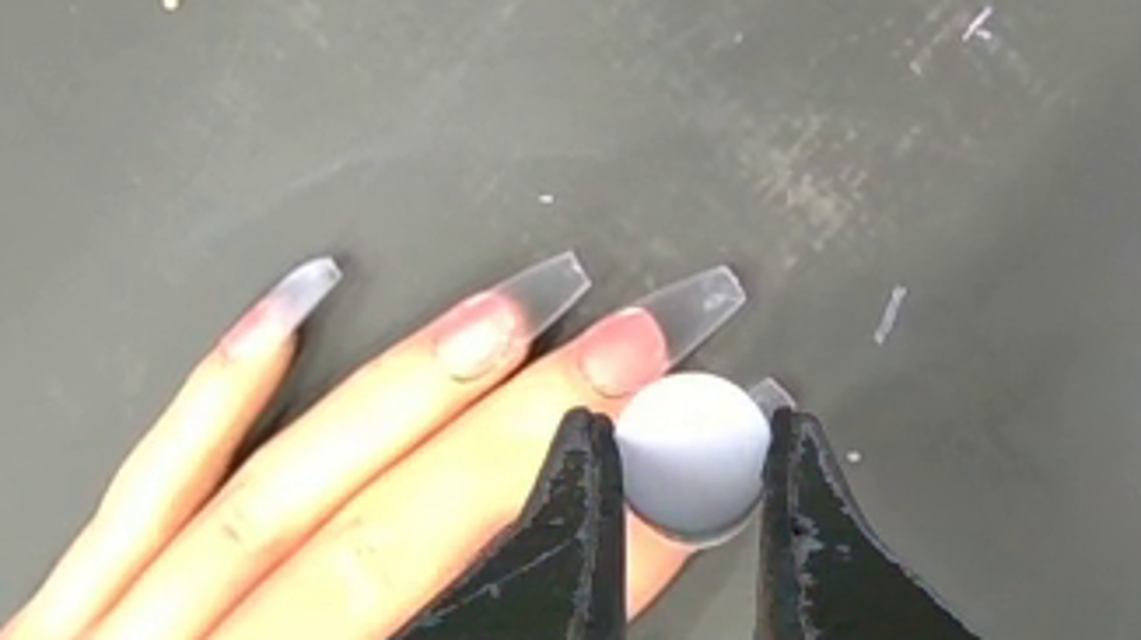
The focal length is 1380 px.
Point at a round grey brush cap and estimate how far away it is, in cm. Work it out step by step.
Position in the image: (694, 435)
Opposite edges: (693, 375), (693, 543)
Apparent size = 543 - 375 = 168 px
True size ≈ 1.6 cm
Distance = focal length · true size / apparent size = 1380 · 1.6 / 168 = 13.1 cm
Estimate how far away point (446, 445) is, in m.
0.181
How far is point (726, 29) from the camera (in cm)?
17.8
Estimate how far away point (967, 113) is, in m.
0.172
